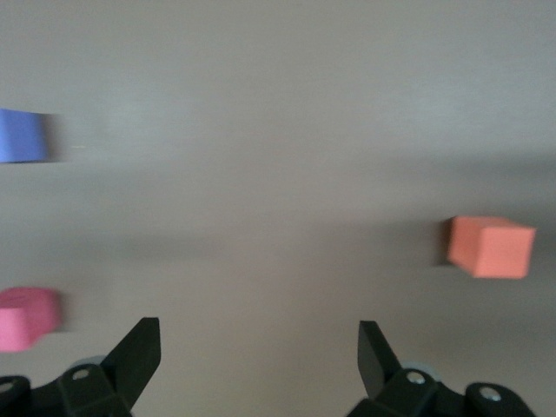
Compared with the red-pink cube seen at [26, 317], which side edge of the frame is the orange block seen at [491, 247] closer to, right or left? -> right
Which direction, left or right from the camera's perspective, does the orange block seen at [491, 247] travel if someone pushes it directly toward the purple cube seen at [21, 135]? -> left
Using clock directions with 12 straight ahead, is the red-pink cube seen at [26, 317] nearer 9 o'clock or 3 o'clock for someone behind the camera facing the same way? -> 9 o'clock
